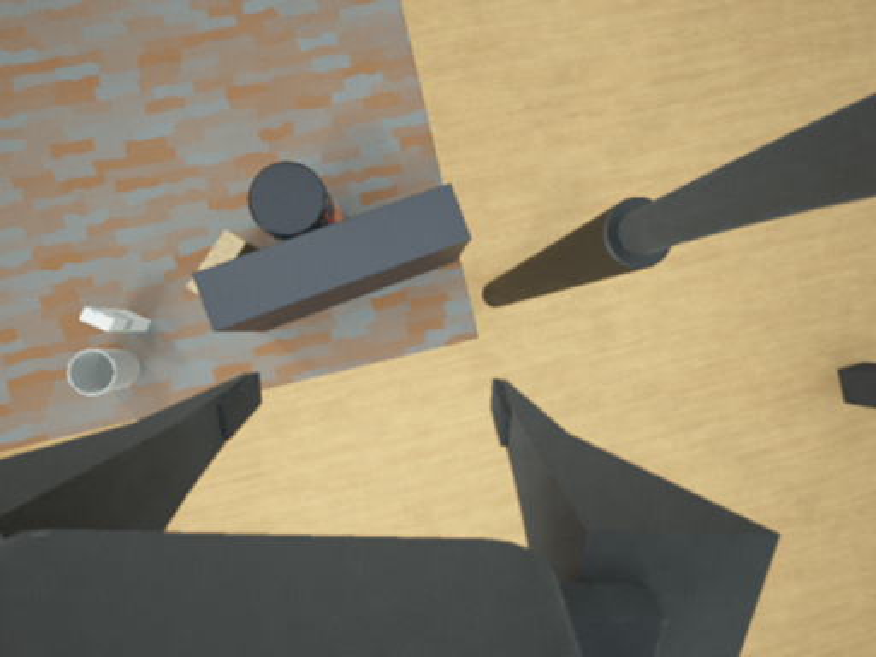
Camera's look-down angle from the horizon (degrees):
86
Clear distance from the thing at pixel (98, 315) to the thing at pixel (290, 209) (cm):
18.0
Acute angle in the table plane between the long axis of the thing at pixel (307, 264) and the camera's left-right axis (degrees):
21
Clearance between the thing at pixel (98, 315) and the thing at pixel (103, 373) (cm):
2.7
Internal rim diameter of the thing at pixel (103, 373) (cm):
4.5
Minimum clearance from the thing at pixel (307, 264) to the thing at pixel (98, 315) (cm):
11.7
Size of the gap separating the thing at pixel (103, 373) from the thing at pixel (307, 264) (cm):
14.5
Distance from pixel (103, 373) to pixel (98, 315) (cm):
8.9
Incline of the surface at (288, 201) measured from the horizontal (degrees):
0
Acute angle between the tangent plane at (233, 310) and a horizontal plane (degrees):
0
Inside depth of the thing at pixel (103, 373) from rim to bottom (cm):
3.5
